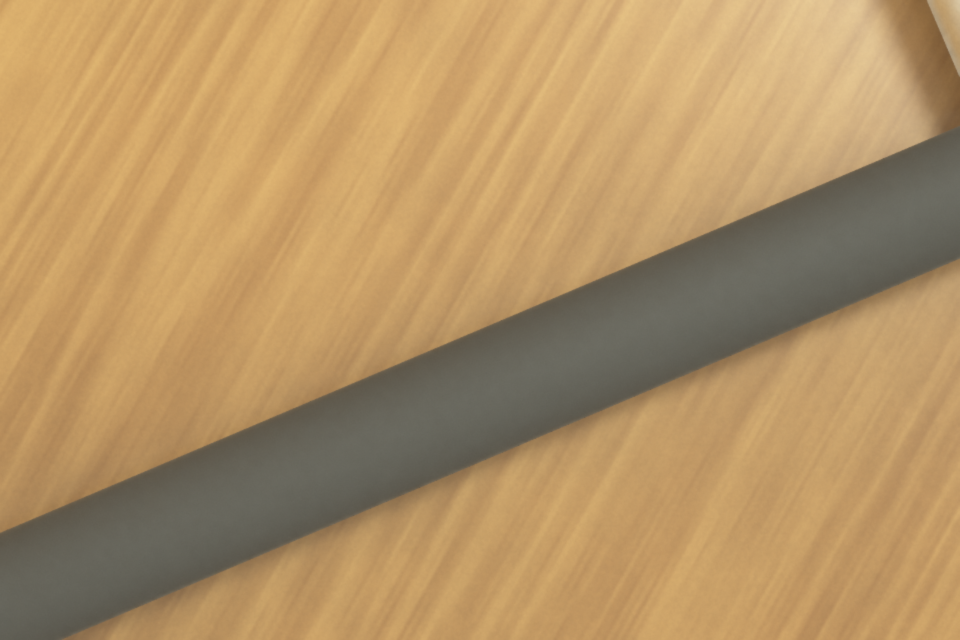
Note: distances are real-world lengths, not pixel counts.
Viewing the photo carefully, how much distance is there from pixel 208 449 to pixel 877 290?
13.9 cm

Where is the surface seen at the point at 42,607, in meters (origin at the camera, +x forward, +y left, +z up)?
(0.489, 0.087, -0.057)

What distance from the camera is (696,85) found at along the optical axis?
0.515 metres

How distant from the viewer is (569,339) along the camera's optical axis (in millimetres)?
489

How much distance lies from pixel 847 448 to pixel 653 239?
6.0 cm

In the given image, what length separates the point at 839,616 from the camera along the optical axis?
0.513 meters

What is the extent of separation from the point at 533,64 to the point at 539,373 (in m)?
0.069

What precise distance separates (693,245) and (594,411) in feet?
0.129

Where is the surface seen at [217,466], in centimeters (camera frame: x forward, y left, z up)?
(49.1, 5.3, -2.9)

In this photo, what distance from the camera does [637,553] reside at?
0.514 meters

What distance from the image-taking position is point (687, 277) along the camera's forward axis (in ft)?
1.608

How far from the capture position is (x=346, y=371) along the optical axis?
1.687 feet

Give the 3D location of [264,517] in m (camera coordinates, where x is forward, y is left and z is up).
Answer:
(0.490, 0.043, -0.039)

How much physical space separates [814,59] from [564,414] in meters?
0.093

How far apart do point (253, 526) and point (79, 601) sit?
0.124 feet

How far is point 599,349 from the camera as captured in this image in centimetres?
48.9

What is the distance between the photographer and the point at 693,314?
48.9cm

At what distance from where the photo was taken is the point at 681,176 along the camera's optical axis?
0.515 metres
